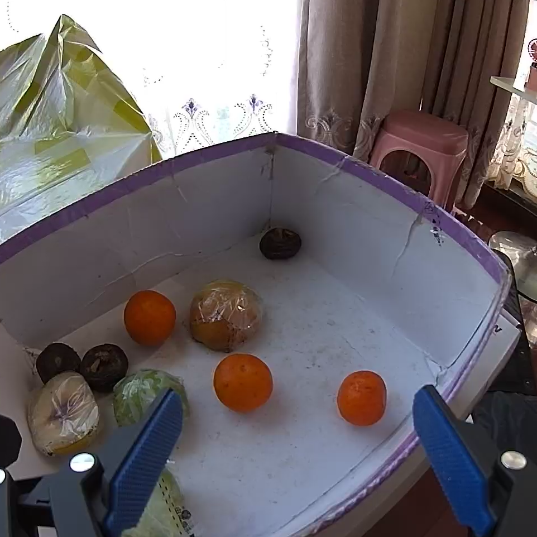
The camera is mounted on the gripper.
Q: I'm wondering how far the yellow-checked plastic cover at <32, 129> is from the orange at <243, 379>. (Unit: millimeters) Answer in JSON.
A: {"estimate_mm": 445}
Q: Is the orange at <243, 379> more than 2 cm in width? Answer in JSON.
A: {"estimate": true}
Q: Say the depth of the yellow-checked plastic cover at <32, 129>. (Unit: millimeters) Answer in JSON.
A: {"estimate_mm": 316}
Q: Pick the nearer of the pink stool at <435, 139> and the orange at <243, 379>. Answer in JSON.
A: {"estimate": "orange"}
